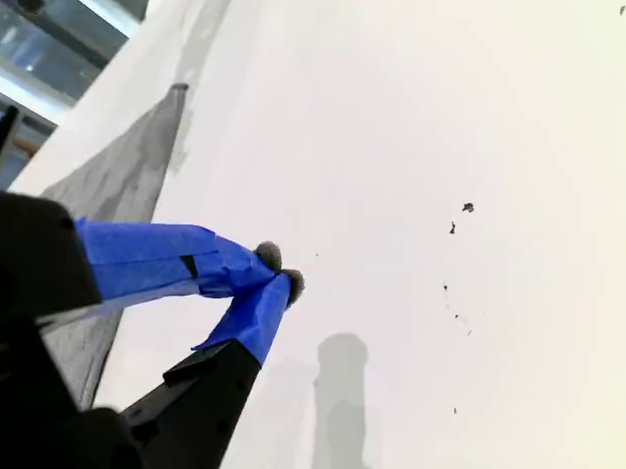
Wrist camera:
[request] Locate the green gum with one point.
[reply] This photo doesn't show any green gum.
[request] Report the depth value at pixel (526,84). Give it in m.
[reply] 0.161 m.
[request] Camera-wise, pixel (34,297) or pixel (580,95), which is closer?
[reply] Pixel (34,297).
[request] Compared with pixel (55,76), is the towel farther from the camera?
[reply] No.
